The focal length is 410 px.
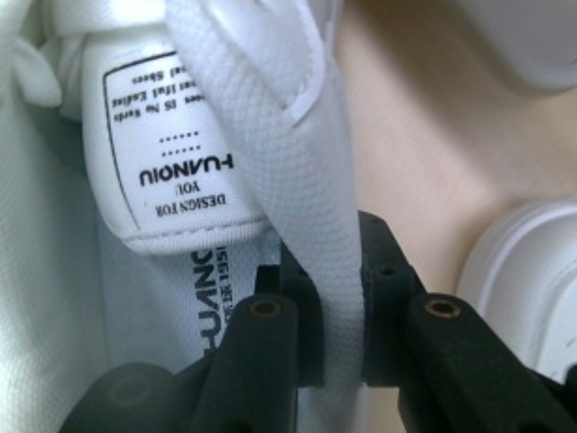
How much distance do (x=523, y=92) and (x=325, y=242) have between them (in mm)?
162

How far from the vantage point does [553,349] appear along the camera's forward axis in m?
0.136

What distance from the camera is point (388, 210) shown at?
0.199m

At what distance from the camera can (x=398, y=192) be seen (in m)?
0.199

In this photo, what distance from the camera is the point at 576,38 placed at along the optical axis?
180mm

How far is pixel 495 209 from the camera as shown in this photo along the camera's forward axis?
194mm

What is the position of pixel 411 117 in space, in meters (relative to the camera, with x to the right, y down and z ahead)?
(0.060, -0.049, 0.198)

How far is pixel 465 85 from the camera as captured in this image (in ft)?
0.640

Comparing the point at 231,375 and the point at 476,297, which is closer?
the point at 231,375

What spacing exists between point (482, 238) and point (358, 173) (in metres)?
0.064

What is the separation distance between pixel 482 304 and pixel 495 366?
0.370ft

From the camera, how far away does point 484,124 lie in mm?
194

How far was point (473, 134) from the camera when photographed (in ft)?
0.639

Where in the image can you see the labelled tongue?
[171,154]

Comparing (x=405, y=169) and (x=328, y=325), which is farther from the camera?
(x=405, y=169)

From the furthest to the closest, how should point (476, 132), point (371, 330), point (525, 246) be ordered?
point (476, 132) > point (525, 246) > point (371, 330)

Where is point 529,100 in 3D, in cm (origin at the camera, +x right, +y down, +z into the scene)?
(11.5, -5.5, 19.2)

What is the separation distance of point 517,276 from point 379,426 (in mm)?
105
